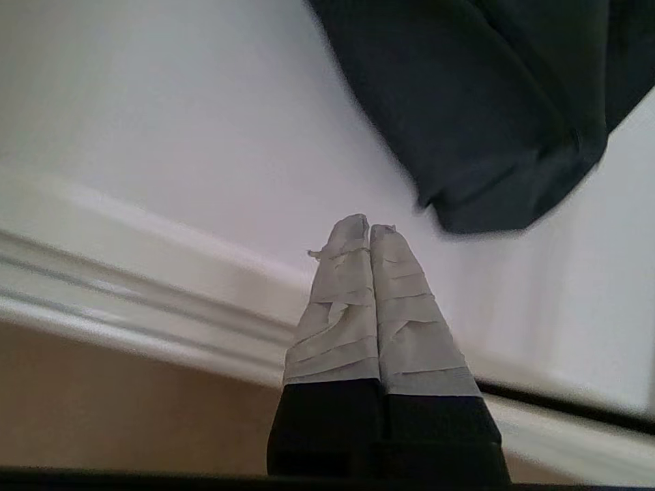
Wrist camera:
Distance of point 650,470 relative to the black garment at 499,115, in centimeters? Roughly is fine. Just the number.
45
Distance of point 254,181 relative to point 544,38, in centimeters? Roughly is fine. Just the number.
18
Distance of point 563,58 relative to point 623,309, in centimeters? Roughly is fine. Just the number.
35
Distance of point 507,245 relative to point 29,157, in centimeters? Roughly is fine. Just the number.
35
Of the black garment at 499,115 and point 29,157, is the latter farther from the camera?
Nope
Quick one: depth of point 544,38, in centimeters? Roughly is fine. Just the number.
24
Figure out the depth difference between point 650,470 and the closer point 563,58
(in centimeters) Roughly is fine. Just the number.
21
